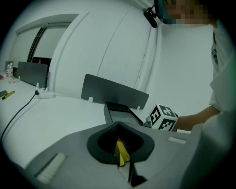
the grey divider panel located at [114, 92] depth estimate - 554 mm
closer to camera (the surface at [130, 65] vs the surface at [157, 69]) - the surface at [130, 65]
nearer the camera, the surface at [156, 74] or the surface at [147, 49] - the surface at [147, 49]
